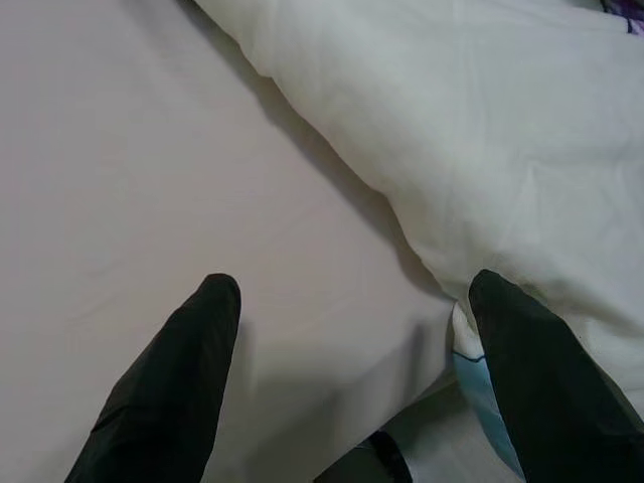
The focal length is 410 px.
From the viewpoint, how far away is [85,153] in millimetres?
211

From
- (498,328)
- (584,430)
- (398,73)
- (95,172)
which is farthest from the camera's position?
(95,172)

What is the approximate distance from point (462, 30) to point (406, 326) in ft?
0.433

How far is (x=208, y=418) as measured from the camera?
0.078 metres

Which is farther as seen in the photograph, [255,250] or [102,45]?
[102,45]

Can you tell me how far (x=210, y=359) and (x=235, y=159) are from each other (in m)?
0.146

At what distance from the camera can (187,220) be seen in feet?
0.629

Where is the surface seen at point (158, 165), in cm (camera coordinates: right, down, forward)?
(-8.4, -3.9, 20.7)

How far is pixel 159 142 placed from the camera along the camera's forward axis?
21.4 cm

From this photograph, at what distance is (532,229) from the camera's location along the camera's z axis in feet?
0.456

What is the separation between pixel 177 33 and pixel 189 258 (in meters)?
0.159

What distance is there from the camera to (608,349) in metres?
0.134

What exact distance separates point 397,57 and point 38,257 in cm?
17.8

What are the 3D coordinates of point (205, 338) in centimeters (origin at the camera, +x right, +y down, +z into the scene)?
(-2.3, 1.9, 8.0)

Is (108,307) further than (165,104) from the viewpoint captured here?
No

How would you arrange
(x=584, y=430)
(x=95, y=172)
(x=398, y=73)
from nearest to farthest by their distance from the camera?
1. (x=584, y=430)
2. (x=398, y=73)
3. (x=95, y=172)

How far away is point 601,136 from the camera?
161 mm

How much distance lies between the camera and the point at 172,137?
216 mm

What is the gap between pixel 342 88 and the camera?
0.541 ft

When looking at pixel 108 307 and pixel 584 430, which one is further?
pixel 108 307

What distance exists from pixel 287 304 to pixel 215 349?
95 mm

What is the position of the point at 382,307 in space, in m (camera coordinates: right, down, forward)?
(0.026, 0.030, 0.187)

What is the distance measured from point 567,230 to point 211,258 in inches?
5.55
